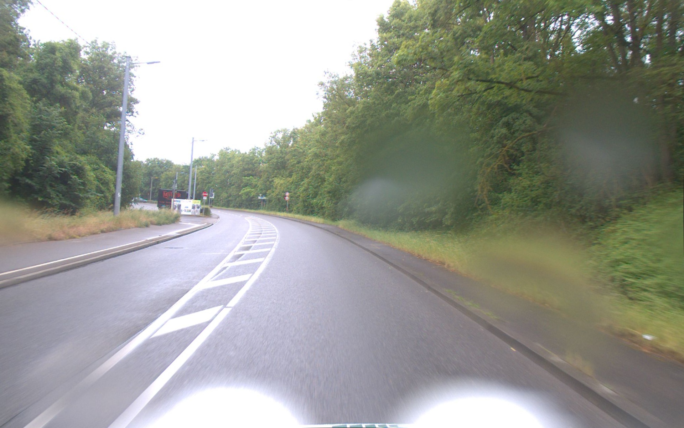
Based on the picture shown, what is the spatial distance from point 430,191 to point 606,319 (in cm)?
2165

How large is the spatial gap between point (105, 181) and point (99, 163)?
1.66 metres

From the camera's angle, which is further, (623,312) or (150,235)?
(150,235)

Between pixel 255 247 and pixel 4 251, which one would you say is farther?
pixel 255 247

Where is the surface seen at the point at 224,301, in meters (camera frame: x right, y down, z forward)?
(-2.09, 1.48, 9.80)

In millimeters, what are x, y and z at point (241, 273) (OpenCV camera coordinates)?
(-2620, 1466, 14179)

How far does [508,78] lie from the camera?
15653mm

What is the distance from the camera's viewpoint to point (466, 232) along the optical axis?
85.7 ft

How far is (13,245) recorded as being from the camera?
17.0 meters

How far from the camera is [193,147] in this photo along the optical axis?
7182 centimetres

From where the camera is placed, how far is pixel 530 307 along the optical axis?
9041 millimetres

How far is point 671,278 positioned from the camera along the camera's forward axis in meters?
8.54

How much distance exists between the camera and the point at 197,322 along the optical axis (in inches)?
311

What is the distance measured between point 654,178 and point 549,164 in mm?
3579

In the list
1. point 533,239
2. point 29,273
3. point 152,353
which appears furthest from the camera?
point 533,239

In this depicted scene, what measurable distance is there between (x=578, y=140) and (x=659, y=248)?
37.9ft

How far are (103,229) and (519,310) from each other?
74.3ft

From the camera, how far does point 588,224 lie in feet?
50.4

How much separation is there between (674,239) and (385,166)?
30.6 metres

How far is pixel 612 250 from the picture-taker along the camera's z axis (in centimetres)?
1061

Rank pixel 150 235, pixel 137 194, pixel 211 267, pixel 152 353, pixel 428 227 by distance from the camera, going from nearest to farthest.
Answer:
pixel 152 353
pixel 211 267
pixel 150 235
pixel 428 227
pixel 137 194

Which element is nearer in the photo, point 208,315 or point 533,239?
point 208,315

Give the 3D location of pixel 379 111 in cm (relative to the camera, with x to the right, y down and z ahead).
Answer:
(205, -610, 3737)
